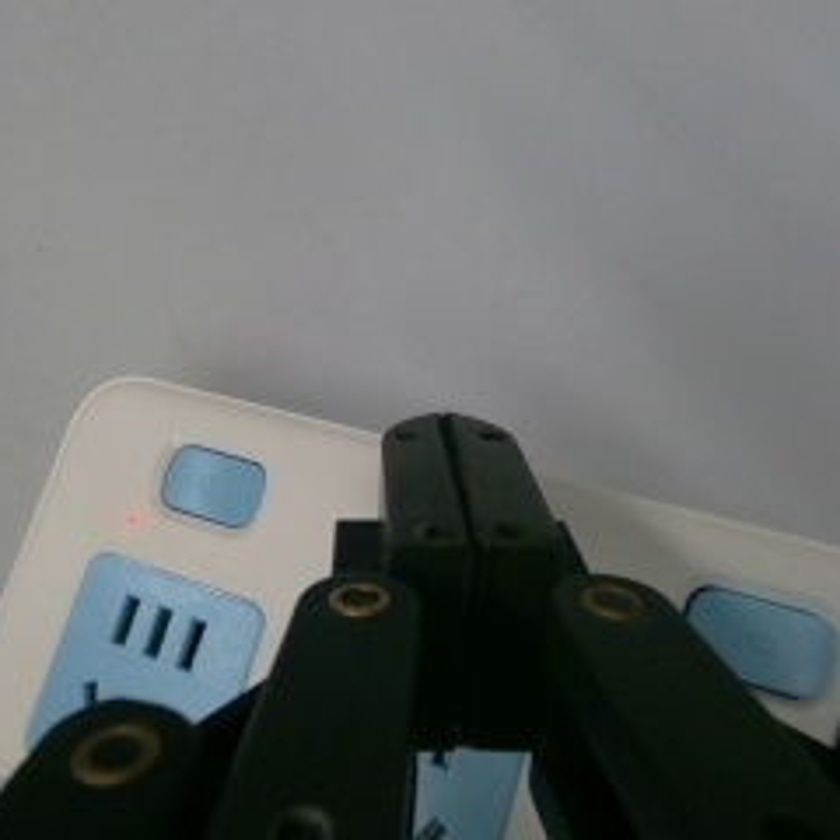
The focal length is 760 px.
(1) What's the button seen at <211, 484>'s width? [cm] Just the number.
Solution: 1.2
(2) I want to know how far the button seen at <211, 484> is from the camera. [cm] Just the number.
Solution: 12.7
